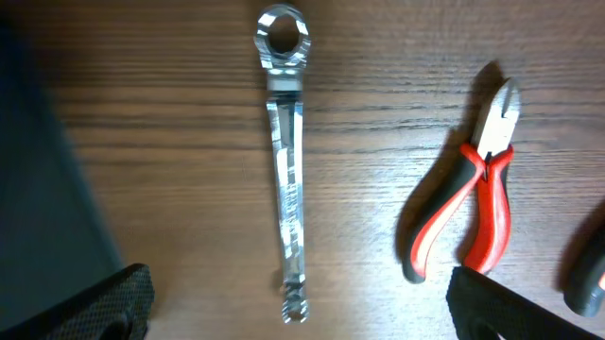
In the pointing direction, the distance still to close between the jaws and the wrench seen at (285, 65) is 0.048 m.
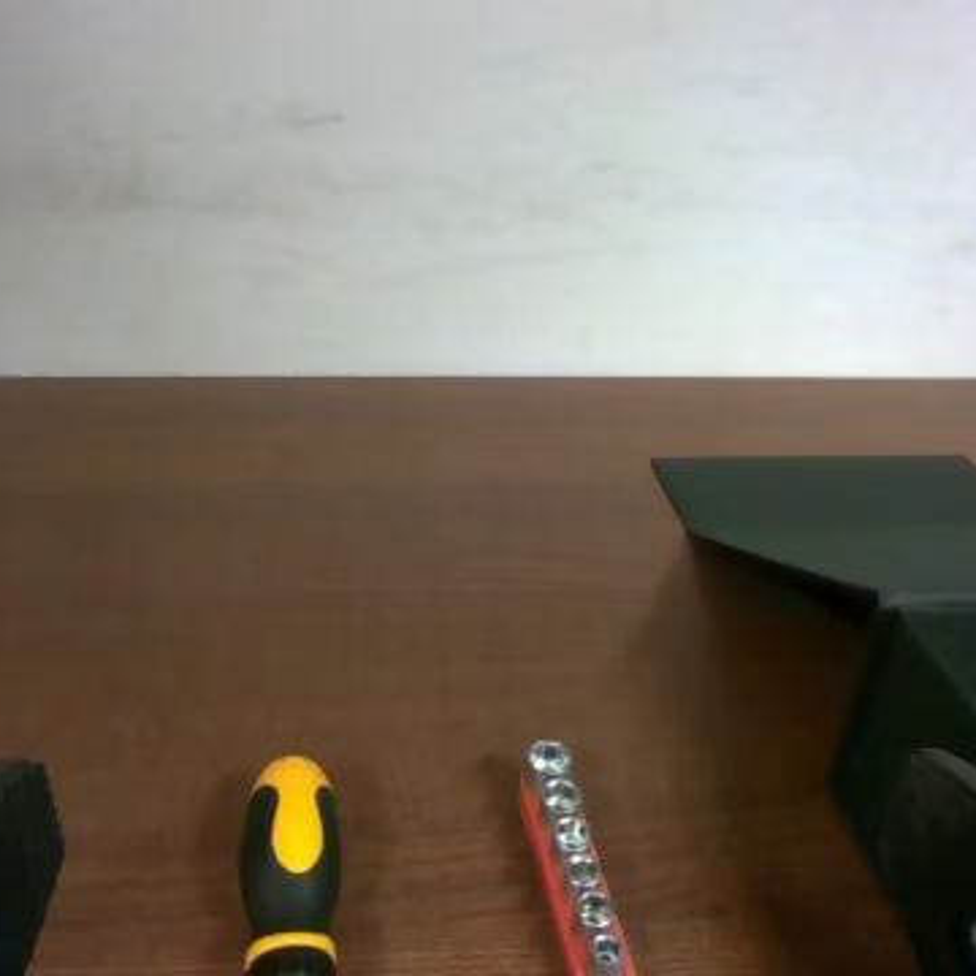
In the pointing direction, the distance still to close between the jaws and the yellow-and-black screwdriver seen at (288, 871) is 0.108 m.
